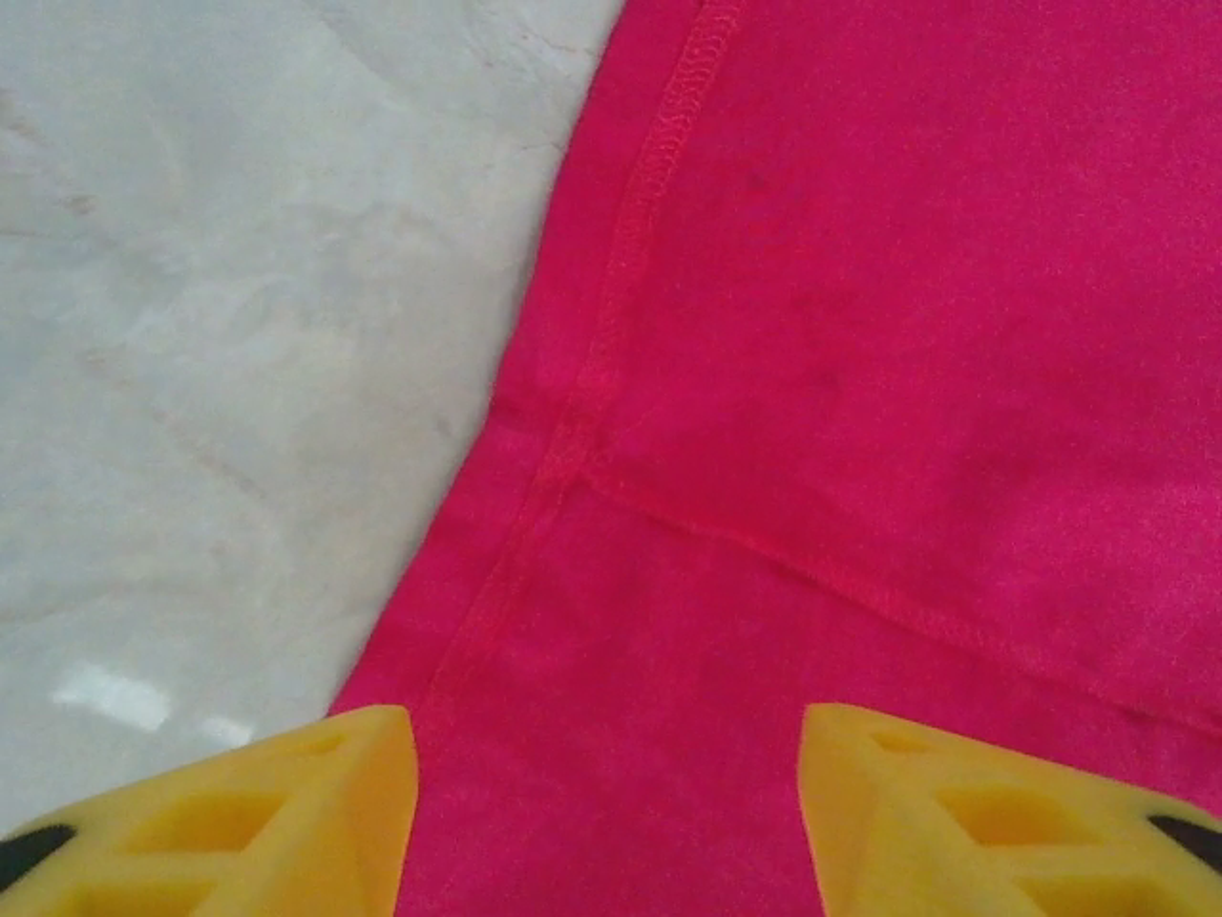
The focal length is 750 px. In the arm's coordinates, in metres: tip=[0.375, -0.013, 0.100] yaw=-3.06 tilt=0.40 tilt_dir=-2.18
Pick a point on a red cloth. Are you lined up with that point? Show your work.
Red cloth: pixel (854, 419)
Where the gripper would land: (515, 576)
Gap right in the image ≈ 0.079 m
Gap up in the image ≈ 0.032 m
Image right, in the arm's axes = (cos(yaw), sin(yaw)) = (cos(-3.06), sin(-3.06)) = (-0.997, -0.082)
Image up, in the arm's axes = (-sin(yaw), cos(yaw)) = (0.082, -0.997)
Move = gap right × image right + gap up × image up = 0.079 × (-0.997, -0.082) + 0.032 × (0.082, -0.997) = (-0.076, -0.038) m
Target = tip + move = (0.375, -0.013) + (-0.076, -0.038) = (0.299, -0.051) m
Distance to move = √((-0.076)² + (-0.038)²) = 0.085 m
Lined up (within 0.02 m)? 0.085 ≥ 0.02, so no
